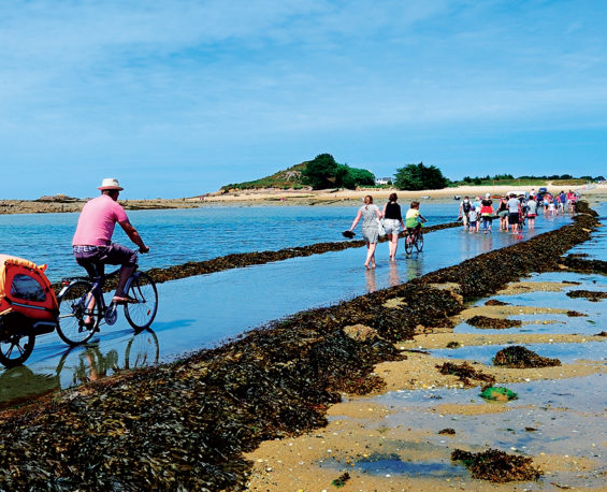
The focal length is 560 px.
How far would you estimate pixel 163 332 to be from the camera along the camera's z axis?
9826 millimetres

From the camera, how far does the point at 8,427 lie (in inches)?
209

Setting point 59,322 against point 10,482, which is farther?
point 59,322

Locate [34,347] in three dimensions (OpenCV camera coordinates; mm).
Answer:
(-4328, 1628, 9257)

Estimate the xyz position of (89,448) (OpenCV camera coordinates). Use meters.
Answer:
(-1.68, 1.59, 4.55)

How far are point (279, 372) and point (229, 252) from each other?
750 inches

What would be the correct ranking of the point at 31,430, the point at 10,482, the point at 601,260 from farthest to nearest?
the point at 601,260 > the point at 31,430 > the point at 10,482

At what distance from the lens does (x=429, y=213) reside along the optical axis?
221 ft

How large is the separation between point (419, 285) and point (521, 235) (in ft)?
55.8

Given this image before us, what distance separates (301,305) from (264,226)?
3589 cm

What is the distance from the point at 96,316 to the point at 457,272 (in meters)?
8.69

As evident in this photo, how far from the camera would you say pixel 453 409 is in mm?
5551

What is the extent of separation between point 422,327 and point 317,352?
2.59 m

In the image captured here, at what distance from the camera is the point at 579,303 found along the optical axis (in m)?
10.7

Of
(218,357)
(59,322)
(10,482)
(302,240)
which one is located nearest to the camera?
(10,482)

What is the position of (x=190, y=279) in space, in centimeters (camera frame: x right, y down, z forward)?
(-330, 98, 1658)

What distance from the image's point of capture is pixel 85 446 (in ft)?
15.0

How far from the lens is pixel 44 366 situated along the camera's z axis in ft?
26.4

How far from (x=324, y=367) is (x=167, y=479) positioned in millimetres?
2998

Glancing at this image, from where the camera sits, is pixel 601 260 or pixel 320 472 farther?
pixel 601 260

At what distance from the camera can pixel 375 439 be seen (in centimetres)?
491

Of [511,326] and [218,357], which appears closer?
[218,357]

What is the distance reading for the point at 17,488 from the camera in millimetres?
4027
